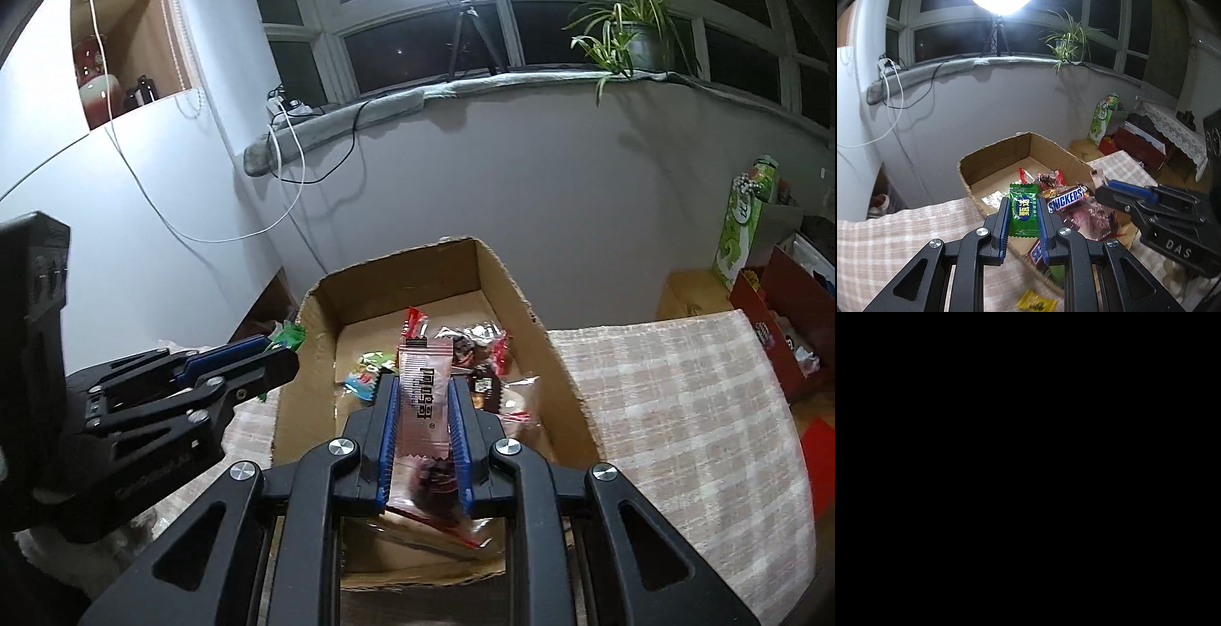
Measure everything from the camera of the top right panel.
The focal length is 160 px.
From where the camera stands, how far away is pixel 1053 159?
11.35 inches

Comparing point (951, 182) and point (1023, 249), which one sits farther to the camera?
point (951, 182)

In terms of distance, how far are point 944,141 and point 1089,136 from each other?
77.0 centimetres

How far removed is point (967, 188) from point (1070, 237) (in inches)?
5.82

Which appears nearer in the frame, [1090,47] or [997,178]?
[997,178]

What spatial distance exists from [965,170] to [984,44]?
507mm

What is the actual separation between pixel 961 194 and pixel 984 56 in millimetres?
648

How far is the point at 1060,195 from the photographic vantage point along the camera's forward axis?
194 mm

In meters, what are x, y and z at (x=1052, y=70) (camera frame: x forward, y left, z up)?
(0.557, -0.095, 0.346)

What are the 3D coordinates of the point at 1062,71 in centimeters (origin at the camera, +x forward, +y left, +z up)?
(57.5, -14.2, 35.8)

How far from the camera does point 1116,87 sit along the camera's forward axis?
75.2 cm

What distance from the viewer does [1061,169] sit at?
28.1 centimetres

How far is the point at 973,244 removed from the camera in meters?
0.064

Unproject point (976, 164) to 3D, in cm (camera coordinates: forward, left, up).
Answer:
(25.1, 8.8, -1.5)

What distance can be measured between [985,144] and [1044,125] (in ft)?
0.911

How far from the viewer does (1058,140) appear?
805 mm

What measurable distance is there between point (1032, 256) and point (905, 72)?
59.6 centimetres

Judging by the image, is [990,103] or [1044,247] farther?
[990,103]

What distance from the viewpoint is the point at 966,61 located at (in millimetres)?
408

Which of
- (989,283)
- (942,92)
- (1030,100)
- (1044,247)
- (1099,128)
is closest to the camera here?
(1044,247)

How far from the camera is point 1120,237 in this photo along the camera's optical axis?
0.169 m

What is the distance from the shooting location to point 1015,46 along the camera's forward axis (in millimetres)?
495

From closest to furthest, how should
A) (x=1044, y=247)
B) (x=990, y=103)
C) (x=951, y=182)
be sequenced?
(x=1044, y=247)
(x=990, y=103)
(x=951, y=182)
